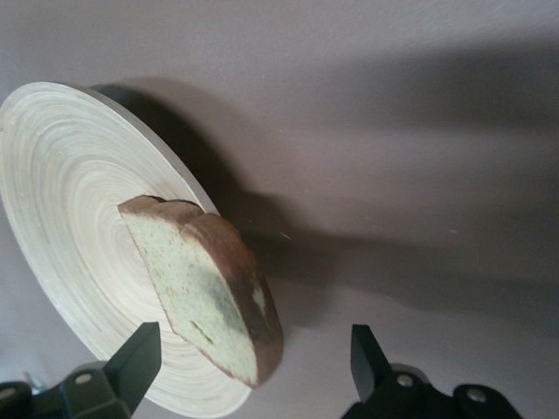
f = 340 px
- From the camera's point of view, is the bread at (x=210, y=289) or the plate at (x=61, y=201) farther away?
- The plate
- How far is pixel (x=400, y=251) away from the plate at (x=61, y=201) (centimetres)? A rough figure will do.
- 30 centimeters
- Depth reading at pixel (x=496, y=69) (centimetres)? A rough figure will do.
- 13 centimeters
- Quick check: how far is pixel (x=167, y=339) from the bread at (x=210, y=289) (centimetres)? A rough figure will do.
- 18 centimeters
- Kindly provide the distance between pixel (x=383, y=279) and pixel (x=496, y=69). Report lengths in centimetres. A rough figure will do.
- 11 centimeters
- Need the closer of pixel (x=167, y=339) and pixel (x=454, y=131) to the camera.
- Pixel (x=454, y=131)
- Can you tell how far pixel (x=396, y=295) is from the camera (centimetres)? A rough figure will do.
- 19 centimeters
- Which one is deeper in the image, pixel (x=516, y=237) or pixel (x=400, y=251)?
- Pixel (x=400, y=251)
